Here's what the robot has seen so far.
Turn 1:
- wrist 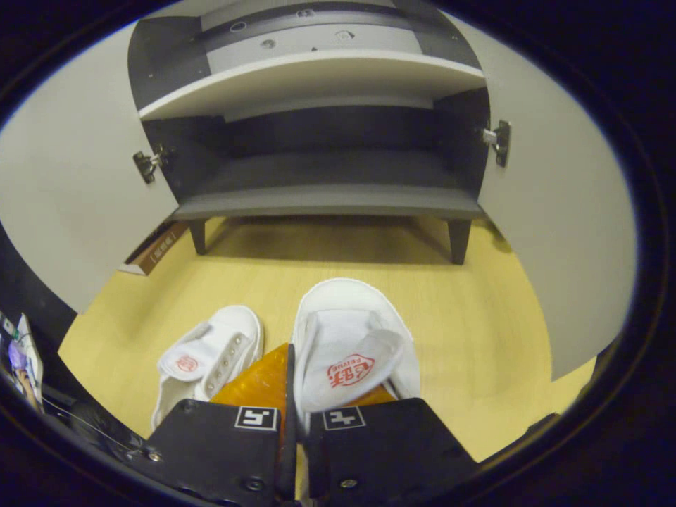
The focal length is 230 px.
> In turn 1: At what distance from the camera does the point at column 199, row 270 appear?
The picture puts the point at column 199, row 270 at a depth of 35.9cm.
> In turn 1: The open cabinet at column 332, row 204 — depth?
The depth of the open cabinet at column 332, row 204 is 26.8cm.
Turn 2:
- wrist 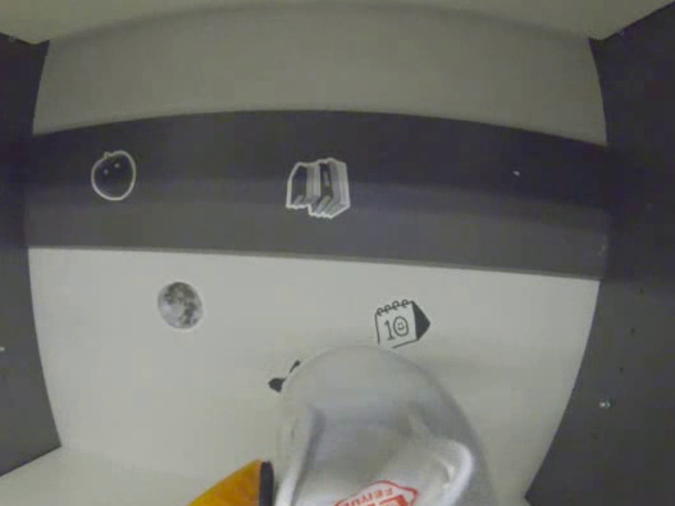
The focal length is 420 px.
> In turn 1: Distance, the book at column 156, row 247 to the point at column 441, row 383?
A string stretched from the book at column 156, row 247 to the point at column 441, row 383 would measure 58.2cm.
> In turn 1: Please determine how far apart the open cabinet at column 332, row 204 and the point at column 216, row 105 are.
A straight line from the open cabinet at column 332, row 204 to the point at column 216, row 105 would be 32.5cm long.
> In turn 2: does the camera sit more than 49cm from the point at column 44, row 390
No
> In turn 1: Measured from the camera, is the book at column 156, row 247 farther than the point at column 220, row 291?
Yes
